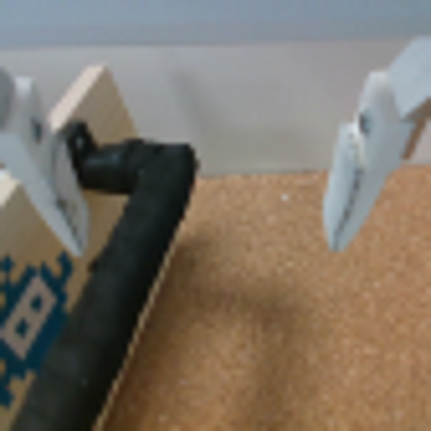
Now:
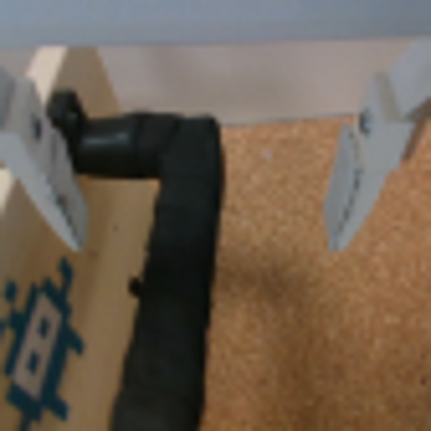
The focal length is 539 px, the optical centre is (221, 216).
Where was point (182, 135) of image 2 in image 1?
[162, 158]
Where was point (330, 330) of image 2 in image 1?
[312, 355]
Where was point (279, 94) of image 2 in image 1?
[302, 146]
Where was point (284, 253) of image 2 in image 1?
[284, 284]
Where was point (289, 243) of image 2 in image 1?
[290, 276]
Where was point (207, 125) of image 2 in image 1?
[182, 150]
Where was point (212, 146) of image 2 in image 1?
[183, 166]
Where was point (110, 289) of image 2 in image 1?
hidden
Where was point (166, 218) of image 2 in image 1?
[129, 216]
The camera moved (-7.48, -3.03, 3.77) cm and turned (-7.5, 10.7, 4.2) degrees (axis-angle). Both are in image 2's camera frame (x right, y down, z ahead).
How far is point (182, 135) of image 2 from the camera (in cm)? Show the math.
Same point in image 1: (162, 158)
Lens distortion: small
Without the rotation = (162, 158) rotated by (7.5, -10.7, -4.2) degrees = (47, 90)
Shift in x = 47 − 182 = -135 px
Pixels from centre = 47 − 221 = -174 px
Depth = (focal length × move right − pixels from centre × move ahead) ÷ shift = (539 × (-7.48) − (-174) × 3.77) ÷ (-135) = (-4031.72 − (-655.98)) ÷ (-135) = -3375.74 ÷ (-135) = 25.0 cm
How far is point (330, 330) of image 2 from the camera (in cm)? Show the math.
Same point in image 1: (312, 355)
Lens distortion: small
Without the rotation = (312, 355) rotated by (7.5, -10.7, -4.2) degrees = (216, 277)
Shift in x = 216 − 330 = -114 px
Pixels from centre = 216 − 221 = -5 px
Depth = (focal length × move right − pixels from centre × move ahead) ÷ shift = (539 × (-7.48) − (-5) × 3.77) ÷ (-114) = (-4031.72 − (-18.85)) ÷ (-114) = -4012.87 ÷ (-114) = 35.2 cm
